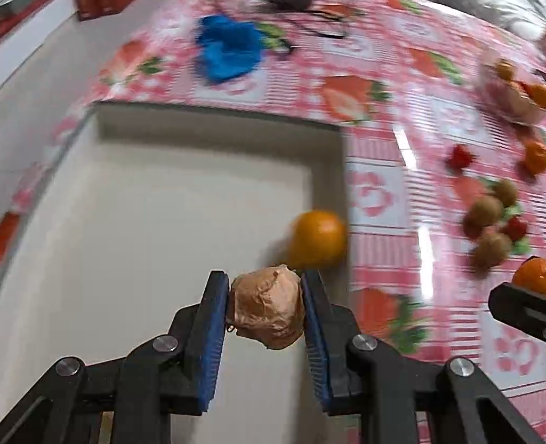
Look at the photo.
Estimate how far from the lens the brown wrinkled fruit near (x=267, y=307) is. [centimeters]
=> About 10.3cm.
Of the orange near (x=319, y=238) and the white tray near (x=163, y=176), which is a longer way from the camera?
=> Farther: the white tray
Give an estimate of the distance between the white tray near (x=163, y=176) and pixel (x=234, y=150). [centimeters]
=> They're about 5.9cm apart.
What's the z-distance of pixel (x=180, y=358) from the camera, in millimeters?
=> 76mm.
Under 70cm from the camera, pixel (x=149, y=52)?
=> Yes
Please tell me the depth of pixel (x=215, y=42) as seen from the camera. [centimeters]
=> Maybe 33.8cm.
